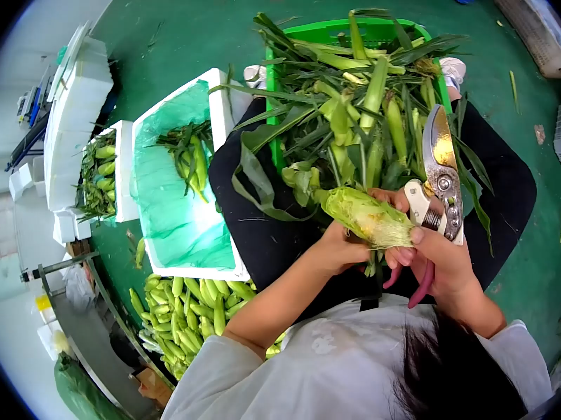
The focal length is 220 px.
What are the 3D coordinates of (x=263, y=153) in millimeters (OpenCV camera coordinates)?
(-35, -112, 418)

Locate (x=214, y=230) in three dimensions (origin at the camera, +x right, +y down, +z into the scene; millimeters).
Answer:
(-284, 88, 899)

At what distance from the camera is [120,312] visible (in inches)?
63.83

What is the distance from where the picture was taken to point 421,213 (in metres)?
0.16

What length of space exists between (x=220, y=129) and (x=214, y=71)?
0.592ft

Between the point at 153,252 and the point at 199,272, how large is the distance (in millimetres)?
266

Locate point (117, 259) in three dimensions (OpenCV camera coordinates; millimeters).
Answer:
(-1376, 422, 1391)

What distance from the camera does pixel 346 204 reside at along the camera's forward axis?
189 millimetres

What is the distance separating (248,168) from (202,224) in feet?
2.06

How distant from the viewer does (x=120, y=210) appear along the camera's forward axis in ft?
2.43

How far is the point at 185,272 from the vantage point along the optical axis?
23.97 inches

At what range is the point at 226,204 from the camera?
393 millimetres

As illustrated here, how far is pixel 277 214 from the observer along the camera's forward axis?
1.178 ft

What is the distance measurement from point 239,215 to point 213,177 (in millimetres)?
94

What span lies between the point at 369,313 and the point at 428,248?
0.20 metres

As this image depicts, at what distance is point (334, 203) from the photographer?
0.20 m

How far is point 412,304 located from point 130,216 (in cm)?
94.8

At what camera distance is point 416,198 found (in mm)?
159
